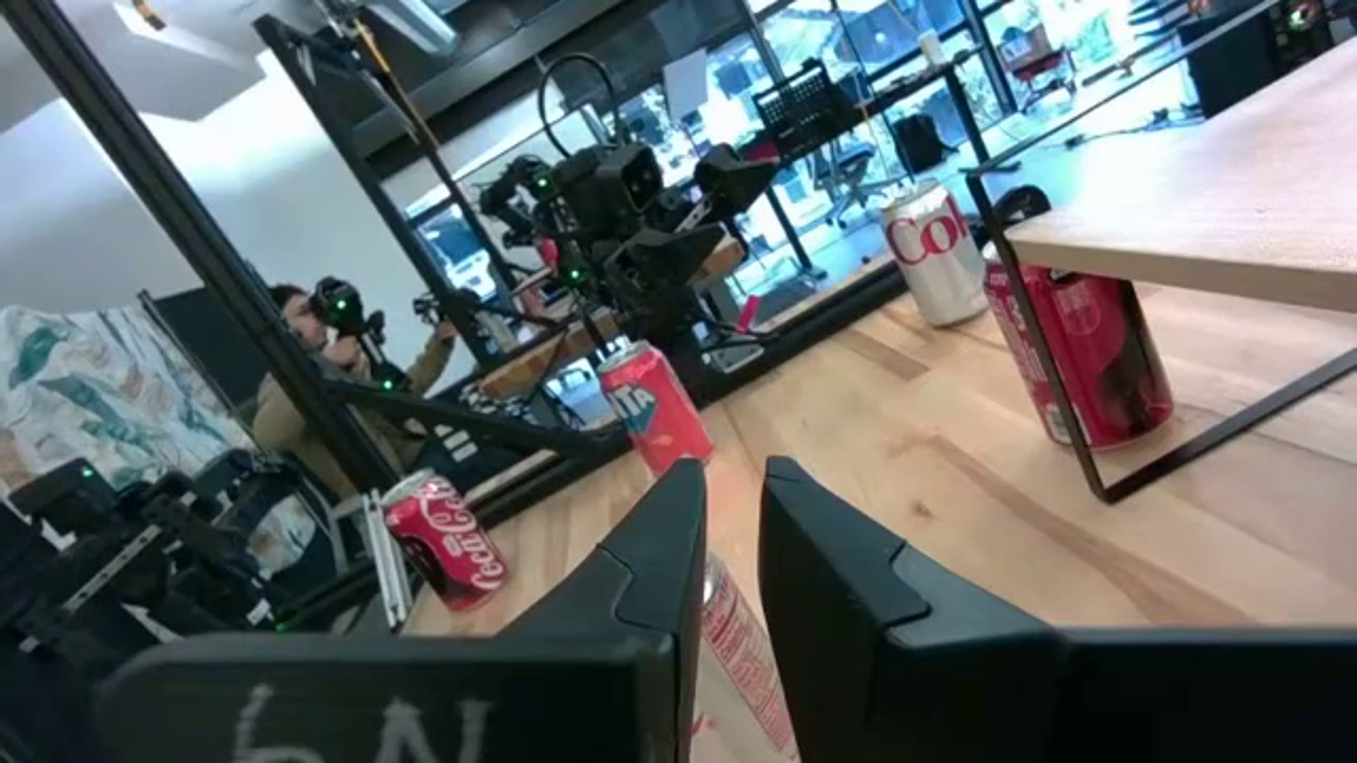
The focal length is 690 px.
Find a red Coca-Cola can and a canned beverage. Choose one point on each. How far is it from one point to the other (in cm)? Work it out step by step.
Red Coca-Cola can: at (454, 558), depth ≈ 55.9 cm
Canned beverage: at (925, 229), depth ≈ 56.2 cm
Difference across the image ≈ 46.7 cm
Depth difference = 56.2 - 55.9 = 0.3 cm
Distance = √(difference across the image² + depth difference²) = √(46.7² + 0.3²) = 46.7 cm
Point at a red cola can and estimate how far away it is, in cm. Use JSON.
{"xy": [1086, 306], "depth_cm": 33.6}
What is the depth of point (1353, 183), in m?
0.192
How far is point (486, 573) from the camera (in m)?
0.570
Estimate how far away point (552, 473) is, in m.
0.725
